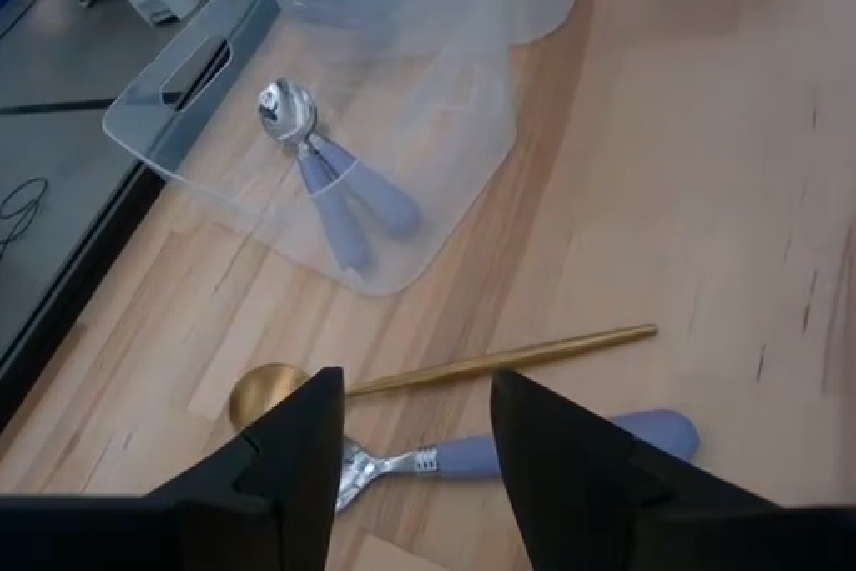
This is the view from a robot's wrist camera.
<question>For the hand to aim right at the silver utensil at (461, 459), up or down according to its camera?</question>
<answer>down</answer>
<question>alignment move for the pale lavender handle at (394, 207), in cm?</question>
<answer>0.2cm left and 0.7cm up</answer>
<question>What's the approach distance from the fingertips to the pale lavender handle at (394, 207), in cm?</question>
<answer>around 18.3cm</answer>
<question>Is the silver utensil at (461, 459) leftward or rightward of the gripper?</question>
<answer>right</answer>
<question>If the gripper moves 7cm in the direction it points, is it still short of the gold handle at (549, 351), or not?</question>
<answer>yep</answer>
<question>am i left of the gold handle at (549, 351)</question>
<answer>yep</answer>
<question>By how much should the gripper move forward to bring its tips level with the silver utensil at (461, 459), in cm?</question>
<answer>around 7.0cm</answer>
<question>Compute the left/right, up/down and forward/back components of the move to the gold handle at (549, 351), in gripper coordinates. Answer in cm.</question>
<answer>5.7cm right, 3.3cm down and 9.5cm forward</answer>
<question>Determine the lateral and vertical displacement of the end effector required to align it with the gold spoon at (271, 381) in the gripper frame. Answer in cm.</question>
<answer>5.8cm left and 5.8cm down</answer>
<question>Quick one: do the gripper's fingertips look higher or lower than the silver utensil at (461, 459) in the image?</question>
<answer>higher</answer>
